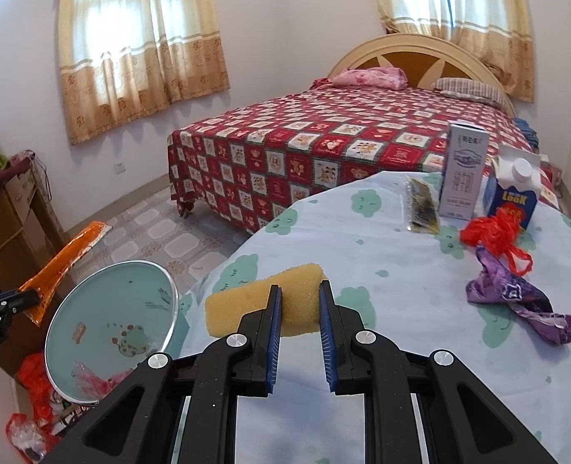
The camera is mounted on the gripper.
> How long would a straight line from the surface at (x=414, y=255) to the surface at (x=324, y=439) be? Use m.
0.210 m
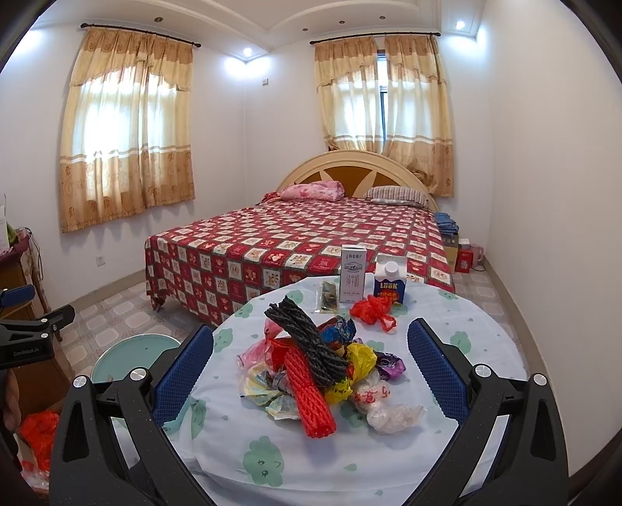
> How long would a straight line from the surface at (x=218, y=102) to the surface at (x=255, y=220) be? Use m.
2.128 m
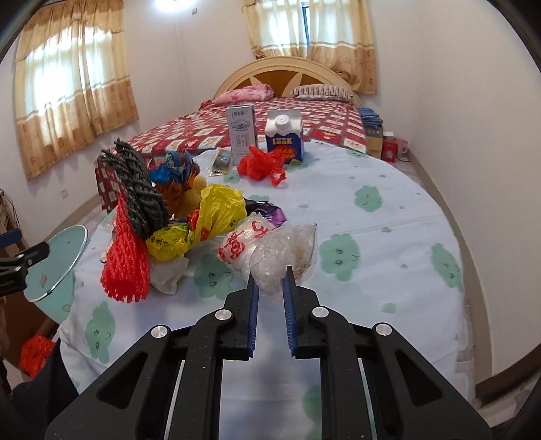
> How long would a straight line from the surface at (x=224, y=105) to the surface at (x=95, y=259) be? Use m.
2.262 m
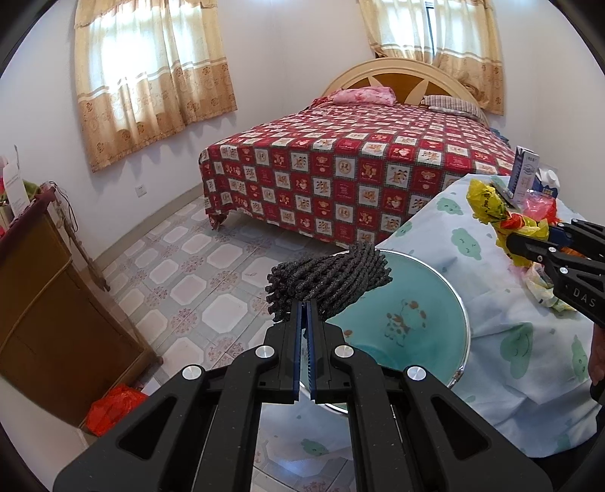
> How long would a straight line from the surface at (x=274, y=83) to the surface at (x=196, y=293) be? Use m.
2.639 m
